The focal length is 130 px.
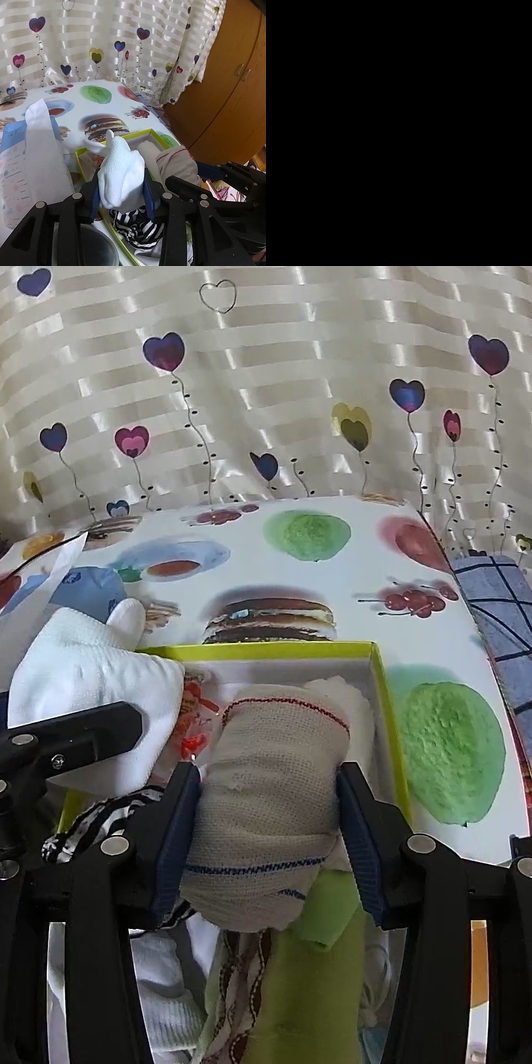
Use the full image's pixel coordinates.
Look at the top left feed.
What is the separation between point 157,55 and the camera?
58.9 centimetres

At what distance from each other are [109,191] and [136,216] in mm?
64

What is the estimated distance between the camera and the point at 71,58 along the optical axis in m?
0.377

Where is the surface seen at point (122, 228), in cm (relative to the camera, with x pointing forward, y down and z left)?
(10.4, 10.0, 0.9)

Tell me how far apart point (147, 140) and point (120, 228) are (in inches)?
6.77

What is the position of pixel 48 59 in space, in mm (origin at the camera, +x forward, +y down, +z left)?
(331, -281, 306)

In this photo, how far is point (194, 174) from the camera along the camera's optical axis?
12.7cm

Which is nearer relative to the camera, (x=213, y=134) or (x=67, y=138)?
(x=67, y=138)

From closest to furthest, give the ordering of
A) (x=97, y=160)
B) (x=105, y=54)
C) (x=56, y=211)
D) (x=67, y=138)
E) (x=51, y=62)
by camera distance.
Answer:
(x=56, y=211) → (x=97, y=160) → (x=67, y=138) → (x=51, y=62) → (x=105, y=54)

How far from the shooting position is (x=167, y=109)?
102.0cm

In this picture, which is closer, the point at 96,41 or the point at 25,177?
the point at 25,177

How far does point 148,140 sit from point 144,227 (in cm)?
16.6

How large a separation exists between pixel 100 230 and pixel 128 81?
0.662 meters

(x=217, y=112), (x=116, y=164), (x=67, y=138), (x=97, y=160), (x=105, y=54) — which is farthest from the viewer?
(x=217, y=112)

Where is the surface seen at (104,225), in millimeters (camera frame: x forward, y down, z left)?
(128, 121, 35)

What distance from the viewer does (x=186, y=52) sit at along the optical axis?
61.2 cm

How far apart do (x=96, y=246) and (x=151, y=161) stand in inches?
5.50

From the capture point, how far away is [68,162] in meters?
0.176

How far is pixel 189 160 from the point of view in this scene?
0.137 meters

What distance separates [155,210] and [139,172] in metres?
0.037

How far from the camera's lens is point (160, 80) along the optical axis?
0.757 meters

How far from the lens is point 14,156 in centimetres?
8.5

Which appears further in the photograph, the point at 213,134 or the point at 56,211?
the point at 213,134
